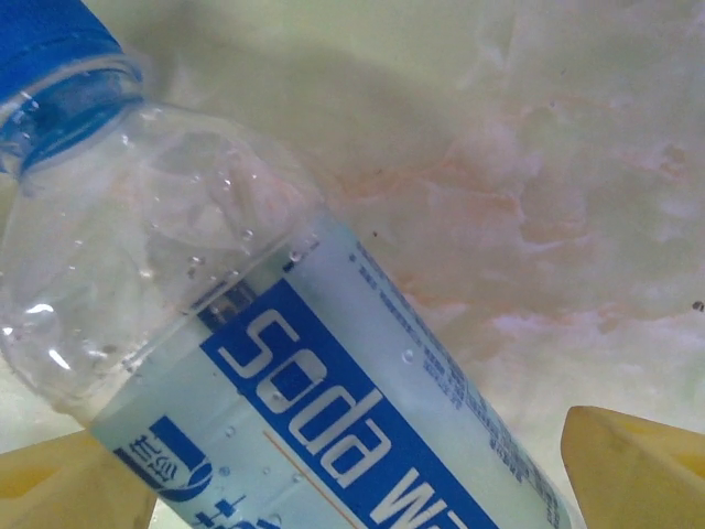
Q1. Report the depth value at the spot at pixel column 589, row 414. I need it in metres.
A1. 0.084 metres.

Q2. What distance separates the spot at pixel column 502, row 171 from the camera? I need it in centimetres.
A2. 12.0 centimetres.

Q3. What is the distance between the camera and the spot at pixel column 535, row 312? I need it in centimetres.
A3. 12.8 centimetres.

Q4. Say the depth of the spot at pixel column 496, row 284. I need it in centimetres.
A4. 12.5 centimetres.

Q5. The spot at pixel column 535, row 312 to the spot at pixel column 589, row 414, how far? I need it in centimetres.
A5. 4.8 centimetres.

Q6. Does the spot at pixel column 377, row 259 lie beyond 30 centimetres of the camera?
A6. No.

